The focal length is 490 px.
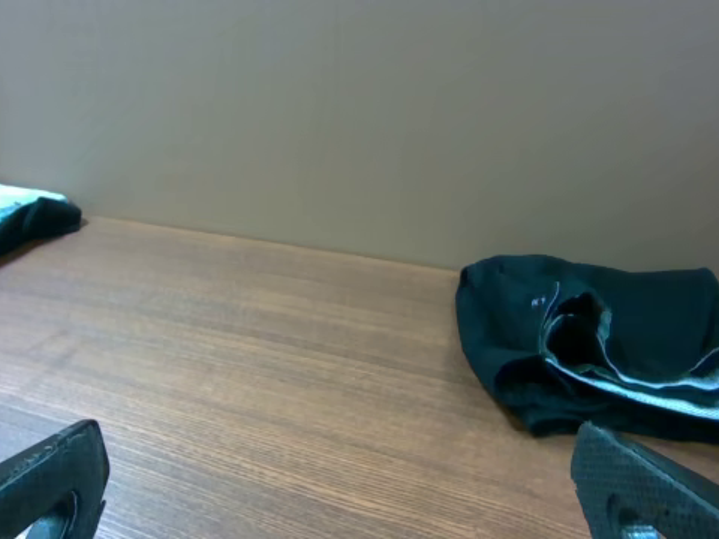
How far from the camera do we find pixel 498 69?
51.2 centimetres

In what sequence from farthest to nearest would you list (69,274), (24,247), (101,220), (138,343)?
(101,220) > (24,247) > (69,274) > (138,343)

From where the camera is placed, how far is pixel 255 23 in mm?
561

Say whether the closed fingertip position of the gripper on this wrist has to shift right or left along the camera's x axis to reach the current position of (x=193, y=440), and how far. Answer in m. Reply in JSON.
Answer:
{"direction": "left", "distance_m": 0.116}

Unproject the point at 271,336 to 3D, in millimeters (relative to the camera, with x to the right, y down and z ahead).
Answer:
(-85, 65, 470)

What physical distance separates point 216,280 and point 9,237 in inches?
11.52

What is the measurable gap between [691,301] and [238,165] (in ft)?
1.77

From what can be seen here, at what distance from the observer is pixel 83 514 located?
85 millimetres

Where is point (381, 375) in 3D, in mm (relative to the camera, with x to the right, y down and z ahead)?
(19, 92, 423)

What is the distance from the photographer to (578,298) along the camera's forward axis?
0.38 meters

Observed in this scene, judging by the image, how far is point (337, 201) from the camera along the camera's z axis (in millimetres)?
634

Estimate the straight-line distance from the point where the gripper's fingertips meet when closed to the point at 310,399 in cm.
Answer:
30.5

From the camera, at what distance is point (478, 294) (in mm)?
516

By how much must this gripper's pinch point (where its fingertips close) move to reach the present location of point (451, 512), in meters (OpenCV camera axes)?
(0.059, 0.116, 0.205)

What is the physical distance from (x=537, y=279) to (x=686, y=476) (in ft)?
1.29

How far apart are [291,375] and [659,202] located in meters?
0.43

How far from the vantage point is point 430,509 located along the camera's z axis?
30.1cm

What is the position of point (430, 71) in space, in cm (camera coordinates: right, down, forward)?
(7.8, -21.7, 53.1)

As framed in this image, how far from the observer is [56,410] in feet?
1.20

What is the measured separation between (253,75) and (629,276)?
0.50 m

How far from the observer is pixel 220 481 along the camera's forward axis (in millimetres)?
312

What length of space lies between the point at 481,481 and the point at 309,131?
0.44 metres

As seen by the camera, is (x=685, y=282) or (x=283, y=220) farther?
(x=283, y=220)

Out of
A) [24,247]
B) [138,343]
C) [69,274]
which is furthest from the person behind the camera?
[24,247]

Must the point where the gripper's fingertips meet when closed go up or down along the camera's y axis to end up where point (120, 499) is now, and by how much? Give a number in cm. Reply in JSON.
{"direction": "down", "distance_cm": 10.8}

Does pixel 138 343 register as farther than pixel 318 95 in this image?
No

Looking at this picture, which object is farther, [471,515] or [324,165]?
[324,165]
